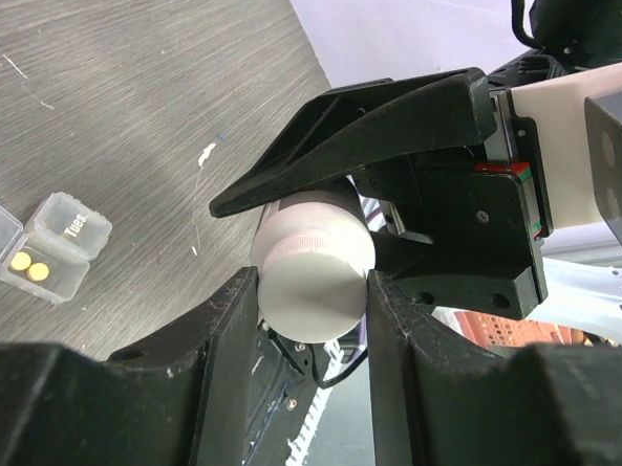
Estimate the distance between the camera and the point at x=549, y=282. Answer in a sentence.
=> The point at x=549, y=282 appears at a camera distance of 36.8 cm.
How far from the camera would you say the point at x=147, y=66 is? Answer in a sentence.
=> The distance from the camera to the point at x=147, y=66 is 33.3 cm.
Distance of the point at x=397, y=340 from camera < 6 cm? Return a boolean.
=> False
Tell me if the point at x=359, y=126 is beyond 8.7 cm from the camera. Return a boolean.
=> True
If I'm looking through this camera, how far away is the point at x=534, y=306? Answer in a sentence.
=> The depth of the point at x=534, y=306 is 16.4 cm.
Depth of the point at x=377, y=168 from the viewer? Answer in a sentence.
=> The point at x=377, y=168 is at a depth of 19.9 cm.
